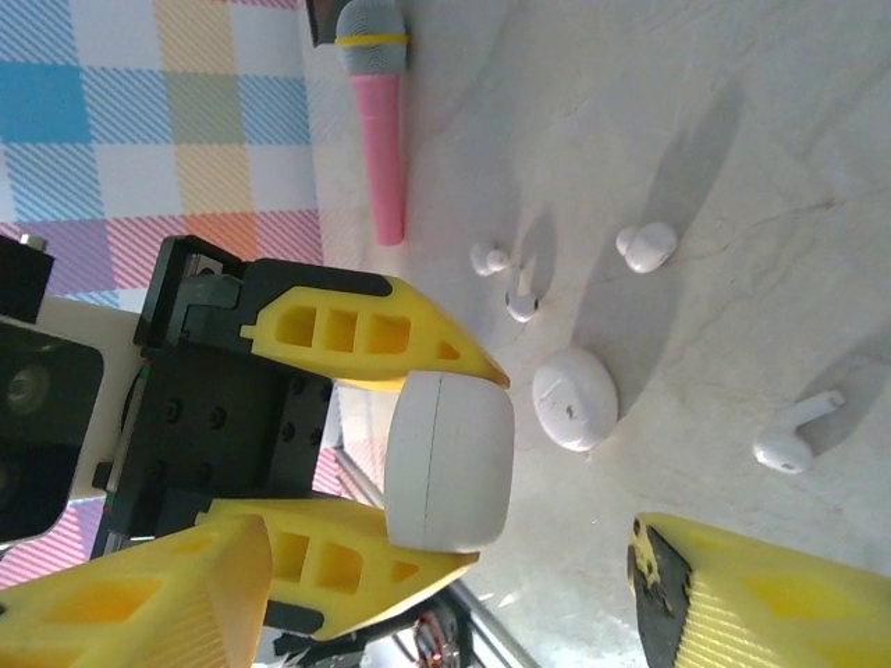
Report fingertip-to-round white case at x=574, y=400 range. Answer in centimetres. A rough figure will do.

about 17 cm

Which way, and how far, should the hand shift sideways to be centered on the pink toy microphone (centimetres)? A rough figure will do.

left 5 cm

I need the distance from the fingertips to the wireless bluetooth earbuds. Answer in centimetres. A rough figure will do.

about 14 cm

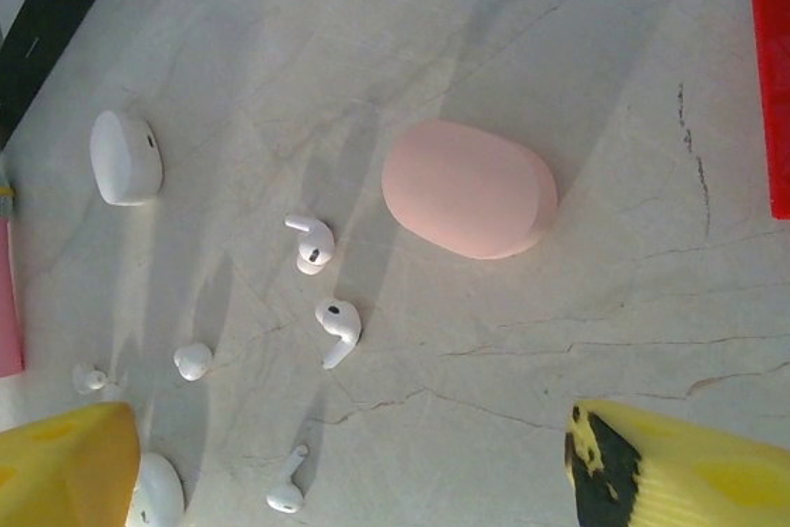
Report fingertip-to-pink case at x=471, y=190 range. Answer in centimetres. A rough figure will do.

about 10 cm

